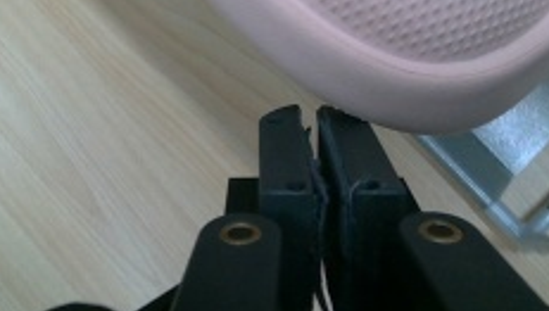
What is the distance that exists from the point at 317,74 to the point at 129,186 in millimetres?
229

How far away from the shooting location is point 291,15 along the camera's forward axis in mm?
93

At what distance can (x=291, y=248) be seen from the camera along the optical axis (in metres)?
0.08

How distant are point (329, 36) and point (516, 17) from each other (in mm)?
41

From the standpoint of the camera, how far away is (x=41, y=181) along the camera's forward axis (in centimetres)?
30.4

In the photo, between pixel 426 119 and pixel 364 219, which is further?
pixel 426 119

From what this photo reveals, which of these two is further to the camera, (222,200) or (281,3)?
(222,200)

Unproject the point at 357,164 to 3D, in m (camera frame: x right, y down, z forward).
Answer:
(0.014, 0.001, 0.088)

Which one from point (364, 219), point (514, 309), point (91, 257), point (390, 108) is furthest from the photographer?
point (91, 257)

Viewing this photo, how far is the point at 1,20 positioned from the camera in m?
0.31

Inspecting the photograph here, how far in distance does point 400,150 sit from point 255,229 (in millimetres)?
252

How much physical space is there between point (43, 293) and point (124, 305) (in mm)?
47

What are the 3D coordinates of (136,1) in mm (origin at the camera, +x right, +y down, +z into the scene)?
(-85, -95, 311)

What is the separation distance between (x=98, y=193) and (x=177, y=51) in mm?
97

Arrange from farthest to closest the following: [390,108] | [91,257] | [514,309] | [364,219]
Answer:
1. [91,257]
2. [390,108]
3. [364,219]
4. [514,309]

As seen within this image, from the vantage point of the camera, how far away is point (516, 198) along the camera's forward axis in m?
0.31

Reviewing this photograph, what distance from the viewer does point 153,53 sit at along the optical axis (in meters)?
0.31

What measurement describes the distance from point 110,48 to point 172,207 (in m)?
0.10

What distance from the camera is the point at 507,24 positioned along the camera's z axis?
0.10 meters

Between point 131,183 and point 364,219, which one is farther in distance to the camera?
point 131,183

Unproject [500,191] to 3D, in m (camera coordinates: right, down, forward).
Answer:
(0.133, 0.021, 0.310)

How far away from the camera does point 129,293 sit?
0.996 ft

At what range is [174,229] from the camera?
0.31 m
